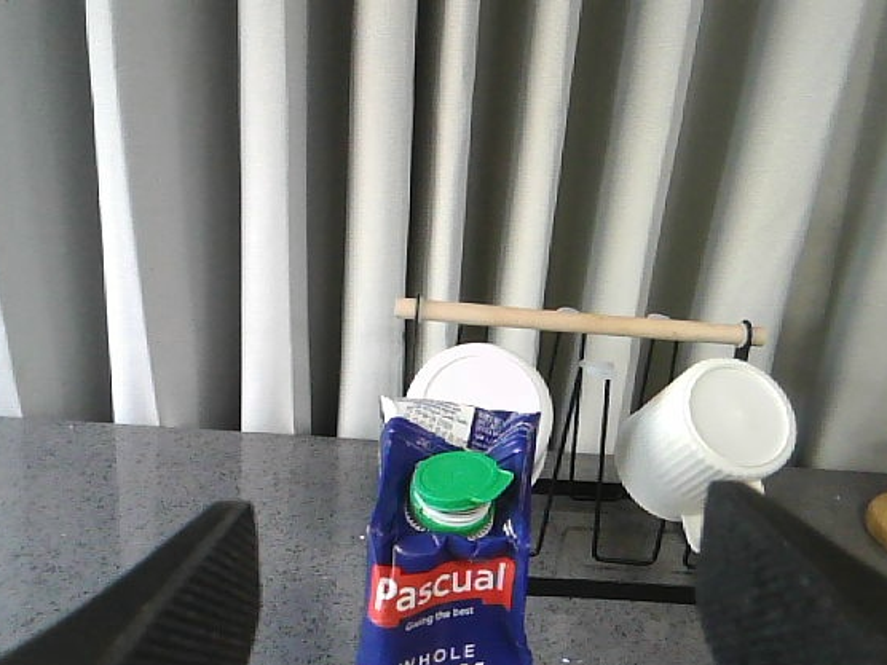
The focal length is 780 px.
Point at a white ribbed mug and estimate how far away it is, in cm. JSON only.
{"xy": [718, 423], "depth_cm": 45.7}
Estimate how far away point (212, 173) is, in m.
0.63
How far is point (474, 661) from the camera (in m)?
0.27
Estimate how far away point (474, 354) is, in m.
0.46
